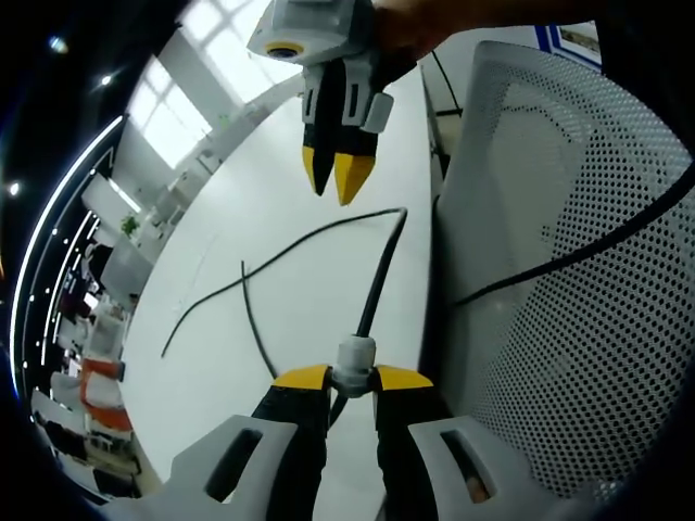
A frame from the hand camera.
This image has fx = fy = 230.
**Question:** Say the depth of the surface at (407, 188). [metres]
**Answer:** 0.353

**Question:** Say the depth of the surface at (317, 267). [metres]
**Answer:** 0.340

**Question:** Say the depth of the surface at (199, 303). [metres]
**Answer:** 0.439

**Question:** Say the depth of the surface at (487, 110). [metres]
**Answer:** 0.138

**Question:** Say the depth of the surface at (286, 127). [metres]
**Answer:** 0.918

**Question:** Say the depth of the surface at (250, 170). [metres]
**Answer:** 0.754

